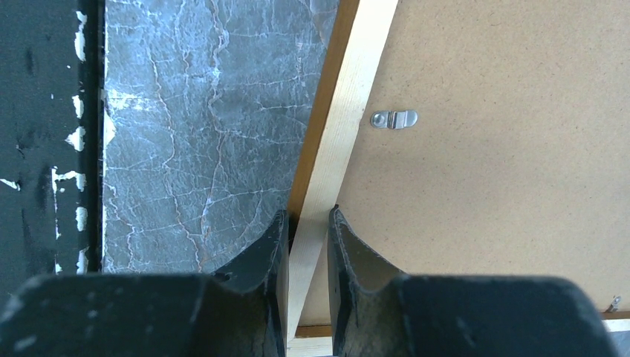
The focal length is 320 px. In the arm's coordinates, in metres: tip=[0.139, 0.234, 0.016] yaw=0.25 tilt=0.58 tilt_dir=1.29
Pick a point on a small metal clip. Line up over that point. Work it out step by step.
Small metal clip: pixel (385, 119)
Where the gripper would land: (310, 215)
Offset right in the picture ≈ 0.036 m
Offset up in the picture ≈ 0.043 m
Picture right, in the arm's axes = (cos(yaw), sin(yaw)) = (cos(0.25), sin(0.25)) = (0.969, 0.247)
Picture up, in the arm's axes = (-sin(yaw), cos(yaw)) = (-0.247, 0.969)
Move = offset right · picture right + offset up · picture up = 0.036 · (0.969, 0.247) + 0.043 · (-0.247, 0.969) = (0.024, 0.051) m
Goal = tip + move = (0.139, 0.234) + (0.024, 0.051) = (0.163, 0.285) m
Length of the move = √(0.024² + 0.051²) = 0.056 m
Lined up before moving (within 0.02 m)? 0.056 ≥ 0.02, so no
